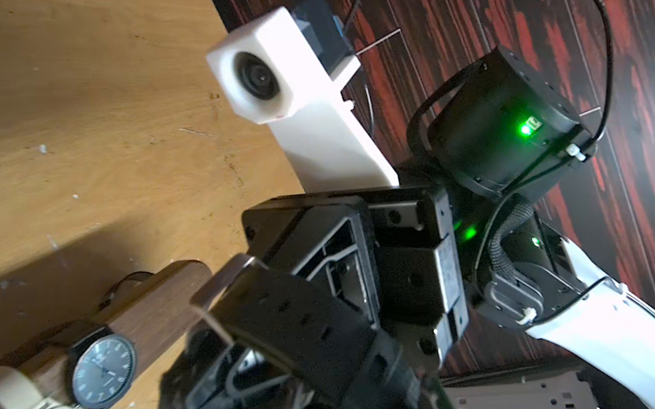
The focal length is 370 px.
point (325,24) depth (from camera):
14.1 centimeters
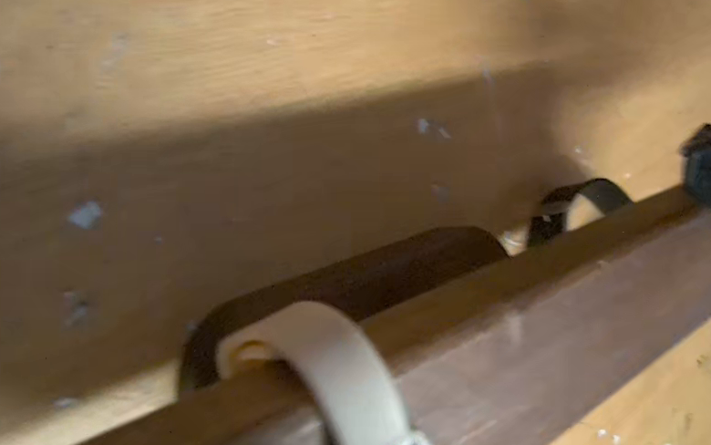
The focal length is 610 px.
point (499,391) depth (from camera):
13.8 centimeters
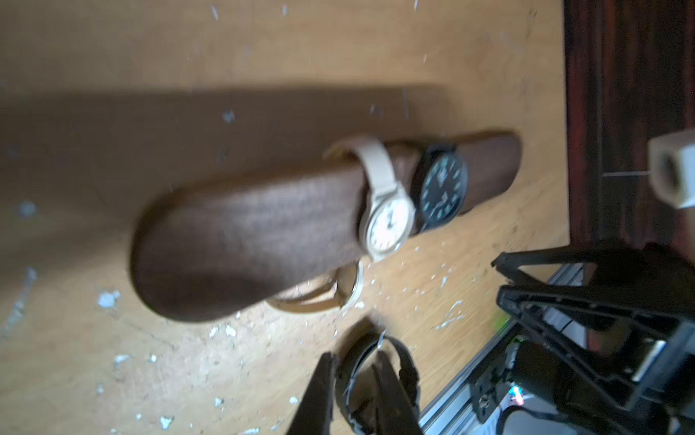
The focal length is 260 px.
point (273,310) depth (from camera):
19.1 centimeters
